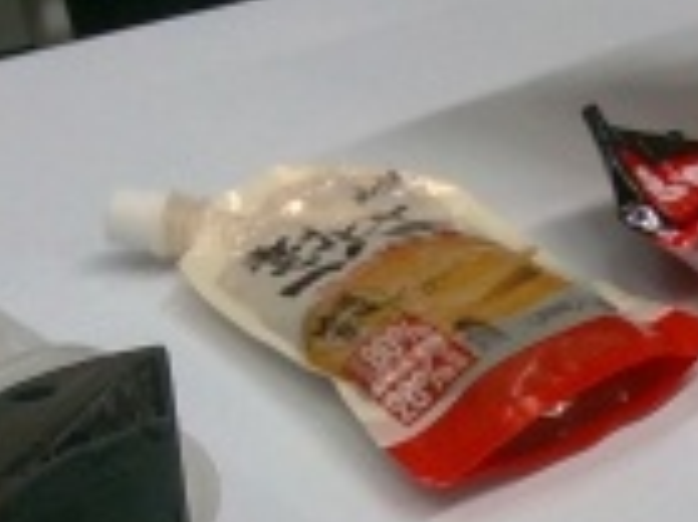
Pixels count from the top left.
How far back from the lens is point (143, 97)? 48.6 centimetres
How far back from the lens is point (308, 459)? 25.5 centimetres
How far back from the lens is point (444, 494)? 23.9 centimetres
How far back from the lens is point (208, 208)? 34.1 centimetres
